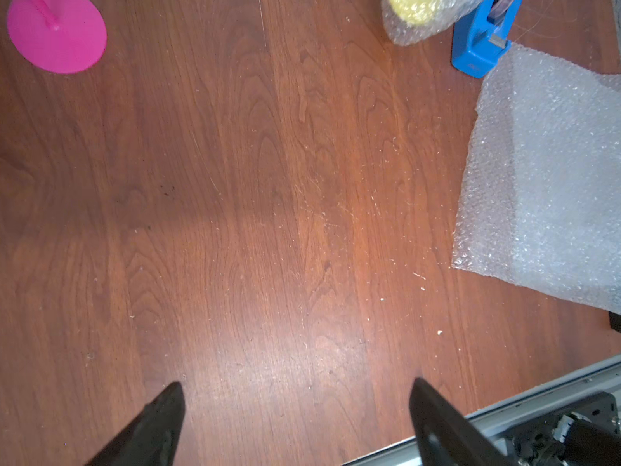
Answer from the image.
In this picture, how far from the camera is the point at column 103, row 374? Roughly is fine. 223 millimetres.
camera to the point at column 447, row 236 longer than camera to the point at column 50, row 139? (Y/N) Y.
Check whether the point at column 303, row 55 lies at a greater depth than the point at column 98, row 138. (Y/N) Y.
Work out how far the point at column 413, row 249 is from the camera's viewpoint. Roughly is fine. 318 millimetres.
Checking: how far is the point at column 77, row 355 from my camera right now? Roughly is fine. 219 millimetres.
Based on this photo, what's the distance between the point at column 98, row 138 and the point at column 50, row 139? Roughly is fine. 37 millimetres.
